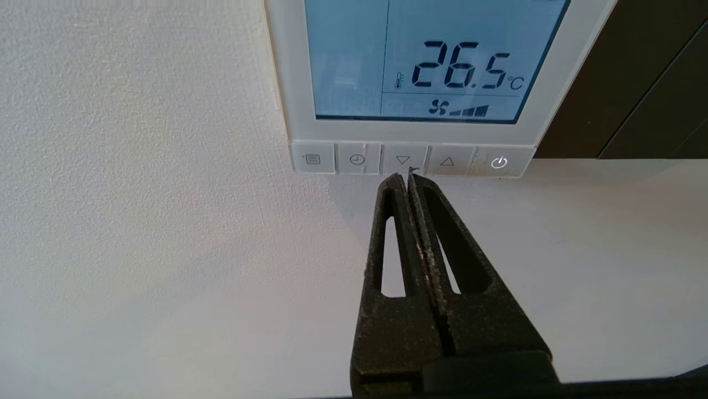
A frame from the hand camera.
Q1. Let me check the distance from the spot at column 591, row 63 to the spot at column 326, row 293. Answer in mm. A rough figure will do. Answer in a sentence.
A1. The distance from the spot at column 591, row 63 to the spot at column 326, row 293 is 209 mm.

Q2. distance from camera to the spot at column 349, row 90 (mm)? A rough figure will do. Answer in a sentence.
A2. The spot at column 349, row 90 is at a depth of 107 mm.

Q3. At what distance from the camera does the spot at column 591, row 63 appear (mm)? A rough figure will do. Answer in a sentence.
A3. The spot at column 591, row 63 is at a depth of 104 mm.

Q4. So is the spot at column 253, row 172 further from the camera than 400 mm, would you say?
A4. No

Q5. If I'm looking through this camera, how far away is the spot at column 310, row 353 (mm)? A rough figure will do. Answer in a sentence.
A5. The scene depth at the spot at column 310, row 353 is 362 mm.

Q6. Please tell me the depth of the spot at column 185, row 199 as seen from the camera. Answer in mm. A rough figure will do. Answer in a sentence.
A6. From the lens, the spot at column 185, row 199 is about 180 mm away.

